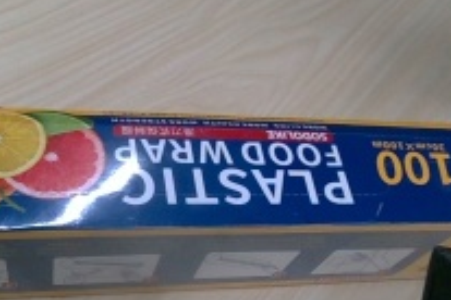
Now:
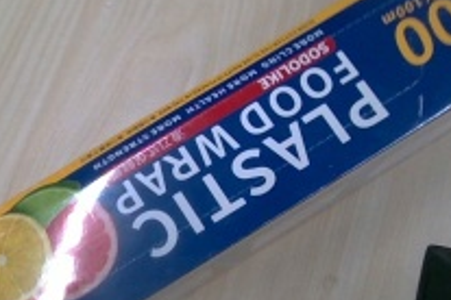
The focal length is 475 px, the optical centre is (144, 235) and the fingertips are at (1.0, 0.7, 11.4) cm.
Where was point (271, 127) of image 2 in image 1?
[262, 164]
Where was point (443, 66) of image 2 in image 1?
[404, 193]
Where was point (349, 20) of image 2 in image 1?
[348, 131]
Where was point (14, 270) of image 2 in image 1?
[2, 151]
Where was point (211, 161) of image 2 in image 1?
[206, 162]
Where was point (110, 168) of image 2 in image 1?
[123, 125]
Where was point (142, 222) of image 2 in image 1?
[129, 173]
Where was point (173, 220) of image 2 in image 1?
[154, 185]
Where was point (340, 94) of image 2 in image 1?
[323, 171]
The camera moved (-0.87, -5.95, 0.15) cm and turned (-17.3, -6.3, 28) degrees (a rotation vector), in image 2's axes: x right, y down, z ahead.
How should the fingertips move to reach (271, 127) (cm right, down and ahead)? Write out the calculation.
In image 1: (262, 164)
Lens distortion: small
Corrected for the turn = (262, 164) rotated by (17.3, 6.3, -28) degrees = (242, -65)
Disparity in y = -65 - 127 = -192 px
Pixels from centre = -65 - 235 = -300 px
Depth = (focal length · move down - pixels from centre · move ahead) / disparity = (475 · (-5.95) - (-300) · 0.15) / (-192) = (-2826.25 - (-45)) / (-192) = -2781.25 / (-192) = 14.5 cm
Right of the camera = (x - centre x) · depth / focal length = (271 - 144) · 14.5 / 475 = 3.9 cm
Down from the camera = (y - centre y) · depth / focal length = (127 - 235) · 14.5 / 475 = -3.3 cm
From the fingertips = (right, down, depth) - fingertips = (3.9, -3.3, 14.5) - (1.0, 0.7, 11.4) = (2.9, -4.0, 3.1) cm
Between the fingers? no
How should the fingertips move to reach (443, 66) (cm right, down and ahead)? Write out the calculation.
In image 1: (404, 193)
Lens distortion: small
Corrected for the turn = (404, 193) rotated by (17.3, 6.3, -28) degrees = (413, -125)
Disparity in y = -125 - 66 = -191 px
Pixels from centre = -125 - 235 = -360 px
Depth = (focal length · move down - pixels from centre · move ahead) / disparity = (475 · (-5.95) - (-360) · 0.15) / (-191) = (-2826.25 - (-54)) / (-191) = -2772.25 / (-191) = 14.5 cm
Right of the camera ≈ 9.2 cm
Down from the camera ≈ -5.3 cm
From the fingertips = (right, down, depth) - fingertips = (9.2, -5.3, 14.5) - (1.0, 0.7, 11.4) = (8.2, -6.0, 3.1) cm
Between the fingers? no
